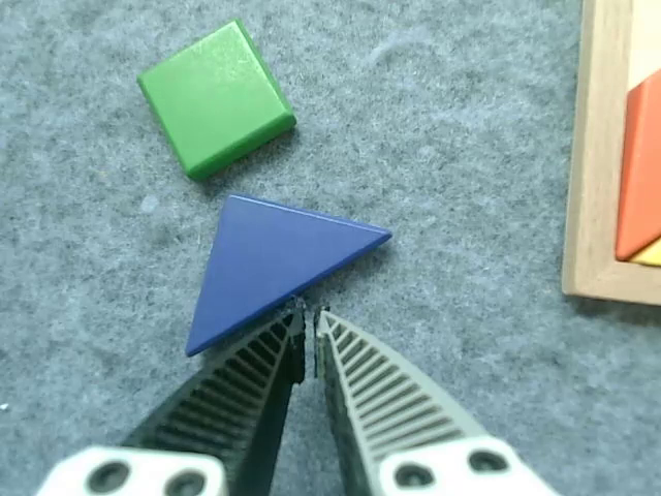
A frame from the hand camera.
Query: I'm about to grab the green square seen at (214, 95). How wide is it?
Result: 3.5 cm, roughly.
